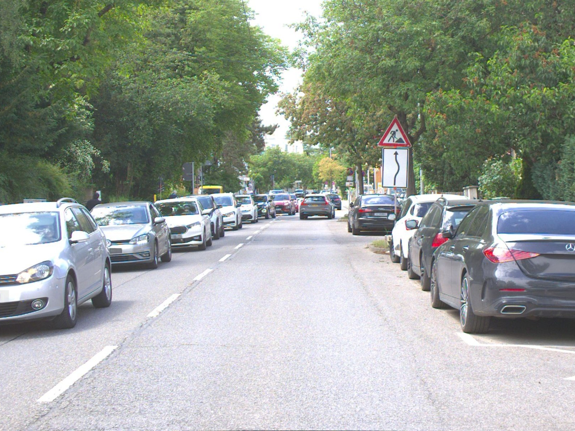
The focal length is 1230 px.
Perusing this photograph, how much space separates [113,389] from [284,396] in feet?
4.59

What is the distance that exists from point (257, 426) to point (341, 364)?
2.91 metres

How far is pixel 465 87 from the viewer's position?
102 ft

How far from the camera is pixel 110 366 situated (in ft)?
35.5

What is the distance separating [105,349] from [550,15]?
1893 cm

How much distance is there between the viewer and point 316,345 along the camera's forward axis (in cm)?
1227

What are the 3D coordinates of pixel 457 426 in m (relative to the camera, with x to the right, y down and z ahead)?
(1.12, 1.38, 8.10)

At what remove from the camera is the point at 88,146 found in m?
56.2

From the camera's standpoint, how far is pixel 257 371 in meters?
10.6

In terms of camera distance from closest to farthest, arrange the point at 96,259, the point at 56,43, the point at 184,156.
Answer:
the point at 96,259 → the point at 56,43 → the point at 184,156

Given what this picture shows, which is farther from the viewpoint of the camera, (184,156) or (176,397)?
(184,156)

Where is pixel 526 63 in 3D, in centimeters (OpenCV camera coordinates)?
(503, -318, 2590)

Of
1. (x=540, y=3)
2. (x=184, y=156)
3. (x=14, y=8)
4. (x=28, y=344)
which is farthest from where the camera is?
(x=184, y=156)

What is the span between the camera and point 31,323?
44.6ft

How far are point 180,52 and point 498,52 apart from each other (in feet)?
151

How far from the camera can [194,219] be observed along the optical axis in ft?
109

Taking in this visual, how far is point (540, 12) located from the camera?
28.5 meters

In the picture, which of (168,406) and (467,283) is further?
(467,283)

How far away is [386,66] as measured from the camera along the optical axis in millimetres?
29092

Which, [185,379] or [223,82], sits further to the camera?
[223,82]

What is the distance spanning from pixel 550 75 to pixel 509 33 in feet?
12.6

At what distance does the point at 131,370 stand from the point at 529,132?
55.2 feet

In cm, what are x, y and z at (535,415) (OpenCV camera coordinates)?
(175, 140, 868)
